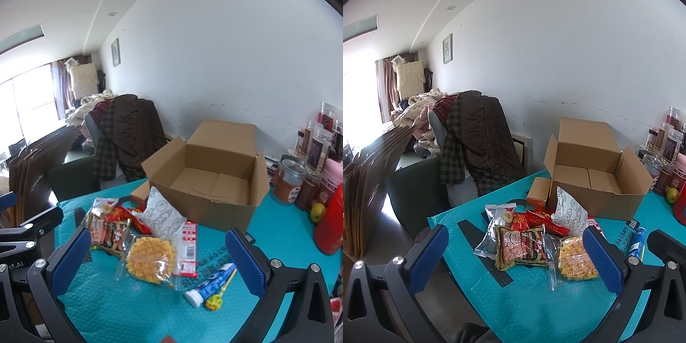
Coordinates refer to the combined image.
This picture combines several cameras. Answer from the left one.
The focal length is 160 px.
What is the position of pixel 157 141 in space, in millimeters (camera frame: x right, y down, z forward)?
(-88, -187, 1017)

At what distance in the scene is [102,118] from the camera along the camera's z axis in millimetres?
808

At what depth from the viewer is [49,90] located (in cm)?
242.4

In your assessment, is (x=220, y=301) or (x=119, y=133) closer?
(x=220, y=301)

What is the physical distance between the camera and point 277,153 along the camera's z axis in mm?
544

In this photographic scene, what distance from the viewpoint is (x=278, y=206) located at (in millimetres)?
374

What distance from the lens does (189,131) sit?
3.263 feet

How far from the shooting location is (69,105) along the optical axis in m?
2.464

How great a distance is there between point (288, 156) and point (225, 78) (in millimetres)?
452

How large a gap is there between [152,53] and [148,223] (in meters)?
1.240

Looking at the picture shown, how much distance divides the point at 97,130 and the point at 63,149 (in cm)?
43.4

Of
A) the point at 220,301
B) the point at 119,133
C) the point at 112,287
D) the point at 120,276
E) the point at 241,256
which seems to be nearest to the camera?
the point at 241,256

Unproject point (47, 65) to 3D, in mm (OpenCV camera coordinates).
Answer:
(-2494, -2296, 2074)

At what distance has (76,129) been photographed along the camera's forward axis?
1029mm

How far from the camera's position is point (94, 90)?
2455 millimetres

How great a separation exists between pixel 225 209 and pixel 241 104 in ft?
1.743

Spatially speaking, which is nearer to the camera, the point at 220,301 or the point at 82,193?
the point at 220,301

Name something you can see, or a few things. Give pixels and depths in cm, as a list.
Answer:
- teal bubble-wrap mat (280, 237): 28.7 cm
